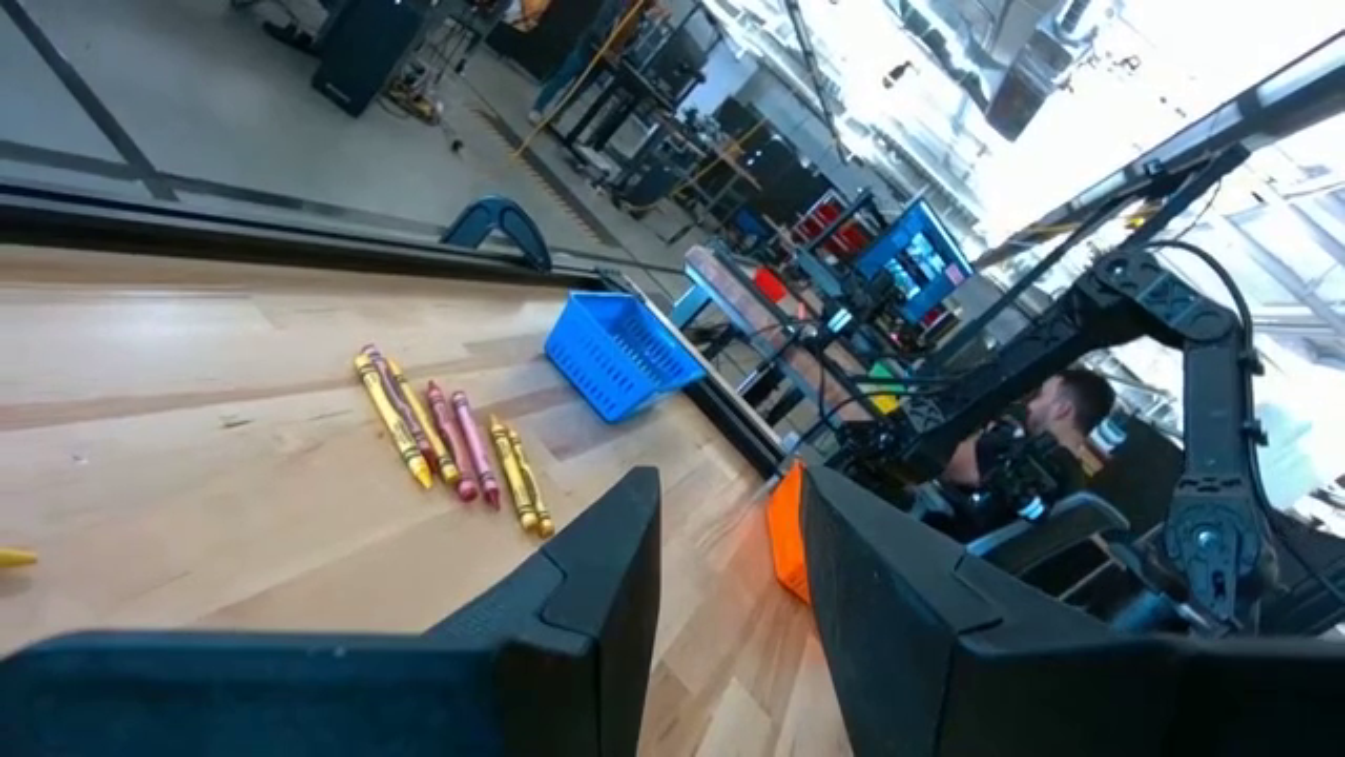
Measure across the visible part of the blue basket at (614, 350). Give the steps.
Real size ≈ 10.7 cm
Edges: (570, 298), (657, 397)
Apparent size = √((657 - 570)² + (397 - 298)²) = 132 px
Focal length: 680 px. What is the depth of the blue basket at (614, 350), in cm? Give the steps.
Depth = focal length · real size / apparent size = 680 · 10.7 / 132 = 55.1 cm
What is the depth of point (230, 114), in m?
2.28
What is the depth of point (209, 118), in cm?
217.6
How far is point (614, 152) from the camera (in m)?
4.64
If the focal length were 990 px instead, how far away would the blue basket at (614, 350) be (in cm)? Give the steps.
Depth = focal length · real size / apparent size = 990 · 10.7 / 132 = 80.2 cm
